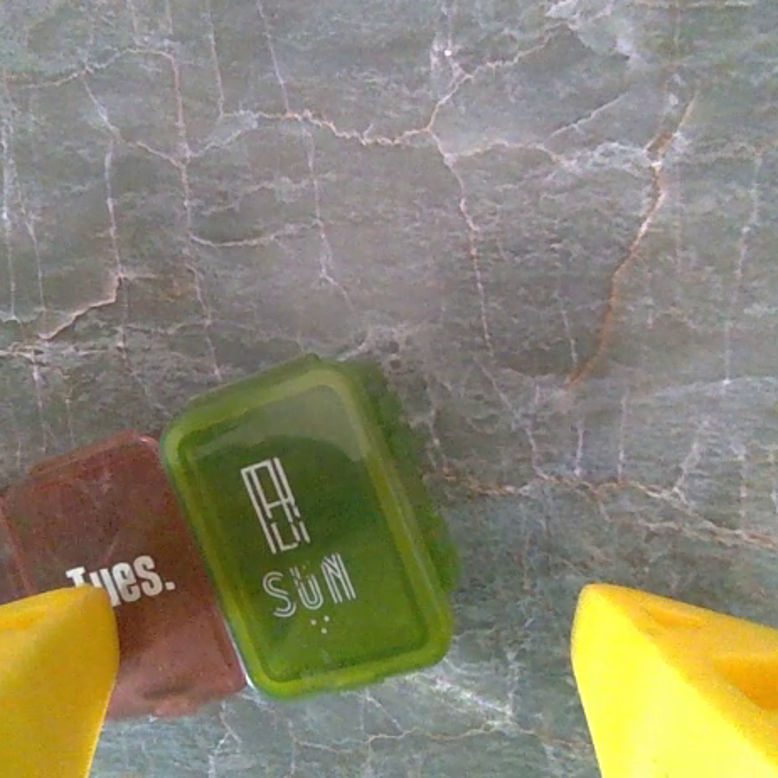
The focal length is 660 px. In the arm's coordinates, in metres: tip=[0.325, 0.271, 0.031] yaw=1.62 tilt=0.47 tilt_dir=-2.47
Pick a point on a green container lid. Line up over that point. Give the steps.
Green container lid: at (292, 467)
Going straight down, the gripper lands at: (344, 616)
Error right in the picture ≈ -0.004 m
Error up in the picture ≈ 0.024 m
Picture right, in the arm's axes = (cos(yaw), sin(yaw)) = (cos(1.62), sin(1.62)) = (-0.049, 0.999)
Picture up, in the arm's axes = (-sin(yaw), cos(yaw)) = (-0.999, -0.049)
Move = error right · picture right + error up · picture up = -0.004 · (-0.049, 0.999) + 0.024 · (-0.999, -0.049) = (-0.024, -0.005) m
New position = tip + move = (0.325, 0.271) + (-0.024, -0.005) = (0.301, 0.266) m
Length of the move = √((-0.024)² + (-0.005)²) = 0.025 m
Lined up before moving (within 0.02 m)? 0.025 ≥ 0.02, so no
